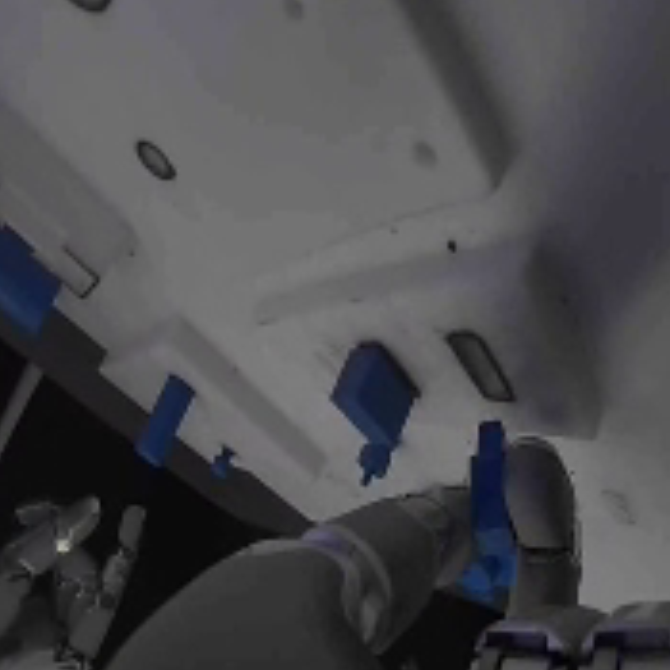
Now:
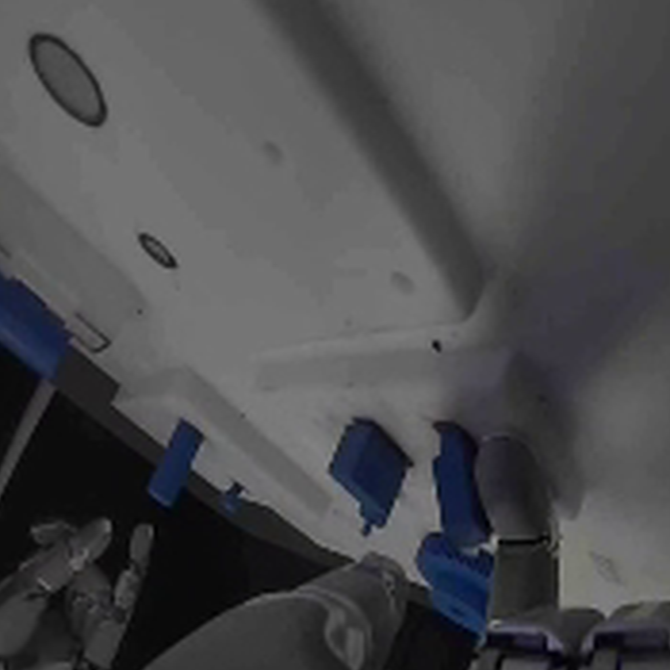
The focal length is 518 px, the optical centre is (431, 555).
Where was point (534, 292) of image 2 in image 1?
[562, 171]
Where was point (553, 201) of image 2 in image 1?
[588, 59]
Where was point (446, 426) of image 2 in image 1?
[460, 338]
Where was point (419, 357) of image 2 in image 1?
[432, 261]
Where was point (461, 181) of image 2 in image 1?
[491, 42]
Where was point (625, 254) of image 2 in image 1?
[662, 118]
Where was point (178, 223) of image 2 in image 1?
[179, 119]
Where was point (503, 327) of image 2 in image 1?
[526, 219]
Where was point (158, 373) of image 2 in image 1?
[148, 327]
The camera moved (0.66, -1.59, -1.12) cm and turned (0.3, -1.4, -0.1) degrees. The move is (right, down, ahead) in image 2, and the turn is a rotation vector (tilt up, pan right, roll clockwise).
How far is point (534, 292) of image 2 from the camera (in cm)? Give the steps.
In image 1: (562, 171)
Lens distortion: too large to triangulate
Estimated depth ≈ 9.7 cm
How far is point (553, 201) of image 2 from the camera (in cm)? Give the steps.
In image 1: (588, 59)
Lens distortion: too large to triangulate
Estimated depth ≈ 7.7 cm
